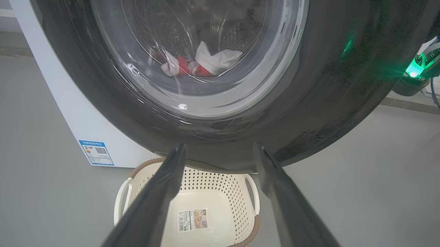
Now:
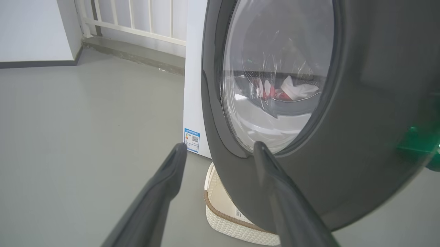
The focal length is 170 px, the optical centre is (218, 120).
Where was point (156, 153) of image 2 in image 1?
[51, 183]
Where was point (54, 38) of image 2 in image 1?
out of view
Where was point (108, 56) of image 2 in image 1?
out of view
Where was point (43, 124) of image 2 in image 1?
out of view
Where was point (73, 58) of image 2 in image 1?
out of view
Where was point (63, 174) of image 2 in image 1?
out of view
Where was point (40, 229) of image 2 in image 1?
out of view
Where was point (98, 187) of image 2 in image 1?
out of view
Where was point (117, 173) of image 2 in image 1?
out of view
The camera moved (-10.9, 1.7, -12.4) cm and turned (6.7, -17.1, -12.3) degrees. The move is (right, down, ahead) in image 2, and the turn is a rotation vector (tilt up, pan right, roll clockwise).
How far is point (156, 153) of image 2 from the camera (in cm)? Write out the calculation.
In image 1: (51, 183)
Lens distortion: too large to triangulate
Estimated depth ≈ 72.1 cm
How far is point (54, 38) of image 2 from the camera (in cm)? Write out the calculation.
In image 1: out of view, so can't triangulate
Estimated depth ≈ 100.1 cm
